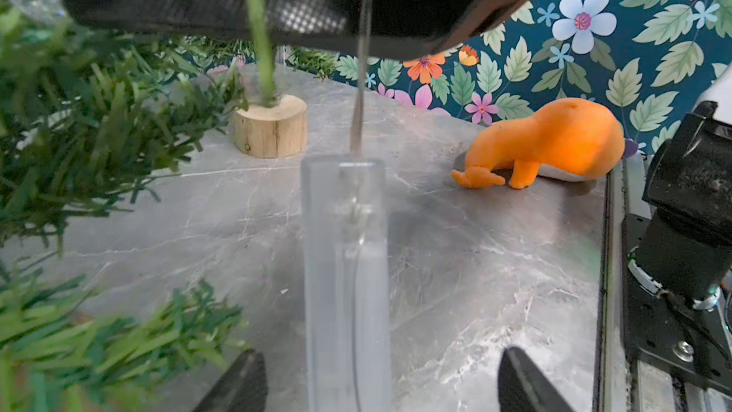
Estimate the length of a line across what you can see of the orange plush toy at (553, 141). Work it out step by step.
Real span: about 19.3 cm
Edges: (467, 153), (622, 133)
Span in the image = sqrt((622 - 467)^2 + (153 - 133)^2) = 156 px
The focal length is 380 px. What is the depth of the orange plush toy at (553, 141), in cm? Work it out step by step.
Depth = focal length * real span / span in the image = 380 * 19.3 / 156 = 47.0 cm
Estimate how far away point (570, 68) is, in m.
0.628
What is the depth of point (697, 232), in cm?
29.0
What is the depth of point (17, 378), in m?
0.099
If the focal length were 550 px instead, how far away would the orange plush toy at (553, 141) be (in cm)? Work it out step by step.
Depth = focal length * real span / span in the image = 550 * 19.3 / 156 = 68.0 cm
